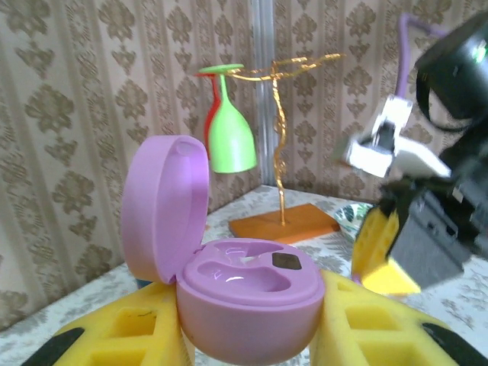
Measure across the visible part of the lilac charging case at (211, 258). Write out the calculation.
Real span ≈ 5.7 cm
Edges: (129, 172), (300, 351)
Span in pixels = √((300 − 129)² + (351 − 172)²) = 248 px
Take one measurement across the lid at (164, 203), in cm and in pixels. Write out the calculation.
Real span ≈ 3.6 cm
Edges: (157, 281), (171, 135)
Span in pixels = √((171 − 157)² + (281 − 135)²) = 147 px
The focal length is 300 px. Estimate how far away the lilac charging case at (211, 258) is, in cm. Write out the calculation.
Depth = focal length × real span / span in pixels = 300 × 5.7 / 248 = 6.9 cm
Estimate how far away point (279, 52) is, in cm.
82.2
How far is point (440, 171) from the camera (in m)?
0.221
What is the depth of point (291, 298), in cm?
6.5
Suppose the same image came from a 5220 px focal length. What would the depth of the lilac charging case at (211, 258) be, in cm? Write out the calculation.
Depth = focal length × real span / span in pixels = 5220 × 5.7 / 248 = 120.0 cm
